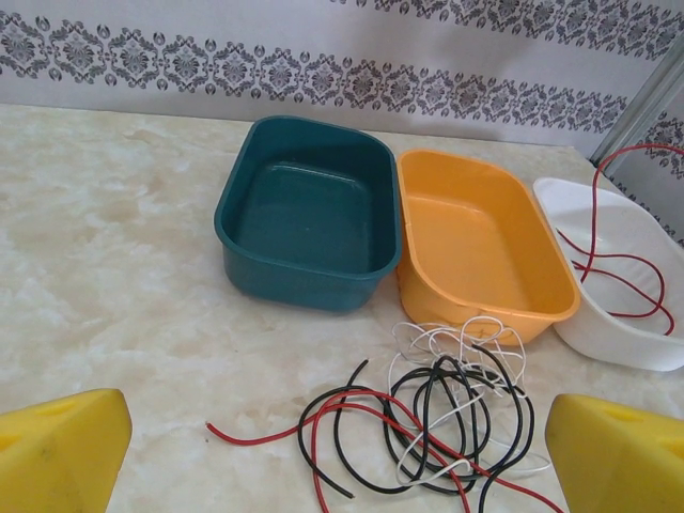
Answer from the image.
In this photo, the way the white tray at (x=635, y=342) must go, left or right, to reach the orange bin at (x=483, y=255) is left.
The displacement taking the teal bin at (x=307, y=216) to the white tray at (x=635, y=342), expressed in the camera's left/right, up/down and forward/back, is 30.2 centimetres to the right, 12.3 centimetres down and 10.0 centimetres back.
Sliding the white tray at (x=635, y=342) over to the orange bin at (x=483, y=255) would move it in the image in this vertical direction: up.
